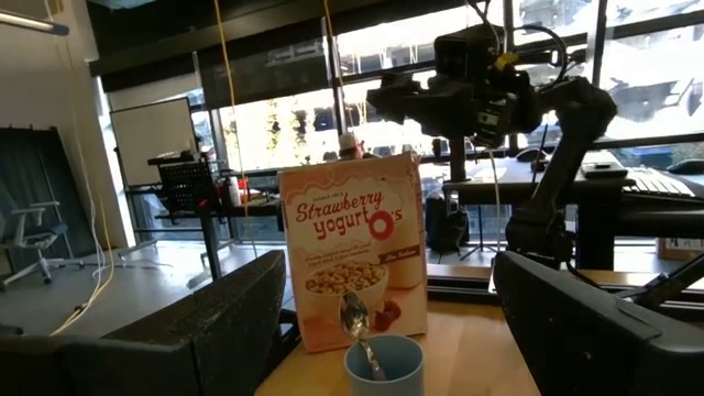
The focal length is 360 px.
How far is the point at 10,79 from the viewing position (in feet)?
12.069

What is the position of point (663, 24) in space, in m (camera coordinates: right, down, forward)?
(2.349, -1.346, 2.686)

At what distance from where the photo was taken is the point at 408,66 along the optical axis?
10.786 feet

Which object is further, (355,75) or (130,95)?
(130,95)

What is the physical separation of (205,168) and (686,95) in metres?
3.583

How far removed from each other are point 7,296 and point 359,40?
4.088 meters

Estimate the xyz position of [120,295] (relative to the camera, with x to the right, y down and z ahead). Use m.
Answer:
(-2.048, 0.819, 3.073)

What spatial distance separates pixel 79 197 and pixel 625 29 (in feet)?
19.272

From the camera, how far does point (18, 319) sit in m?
2.794

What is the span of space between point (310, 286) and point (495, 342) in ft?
0.915

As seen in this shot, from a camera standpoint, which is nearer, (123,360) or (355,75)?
(123,360)

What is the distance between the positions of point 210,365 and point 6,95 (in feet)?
17.118

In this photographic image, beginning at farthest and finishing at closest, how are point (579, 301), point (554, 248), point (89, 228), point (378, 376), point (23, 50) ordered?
1. point (89, 228)
2. point (23, 50)
3. point (554, 248)
4. point (378, 376)
5. point (579, 301)

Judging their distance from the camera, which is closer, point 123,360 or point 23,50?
point 123,360

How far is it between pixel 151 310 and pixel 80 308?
0.708 metres

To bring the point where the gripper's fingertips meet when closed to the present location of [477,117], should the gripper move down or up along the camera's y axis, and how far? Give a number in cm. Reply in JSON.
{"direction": "up", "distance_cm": 10.8}

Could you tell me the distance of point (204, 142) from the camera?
3834mm

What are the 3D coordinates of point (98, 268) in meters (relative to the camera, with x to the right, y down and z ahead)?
(-2.807, 0.738, 3.849)

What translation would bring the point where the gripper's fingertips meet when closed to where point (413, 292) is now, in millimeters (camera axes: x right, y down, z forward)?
(78, 119, 433)

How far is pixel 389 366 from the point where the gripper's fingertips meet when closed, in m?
0.308

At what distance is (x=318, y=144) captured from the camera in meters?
3.597

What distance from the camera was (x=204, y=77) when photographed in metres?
3.736

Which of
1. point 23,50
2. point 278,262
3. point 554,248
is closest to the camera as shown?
point 278,262

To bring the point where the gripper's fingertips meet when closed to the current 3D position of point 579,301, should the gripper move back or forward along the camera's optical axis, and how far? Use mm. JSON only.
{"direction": "back", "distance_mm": 39}

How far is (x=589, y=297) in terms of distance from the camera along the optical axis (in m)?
0.073

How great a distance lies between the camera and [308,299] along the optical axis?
20.59 inches

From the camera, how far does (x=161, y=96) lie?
392.0cm
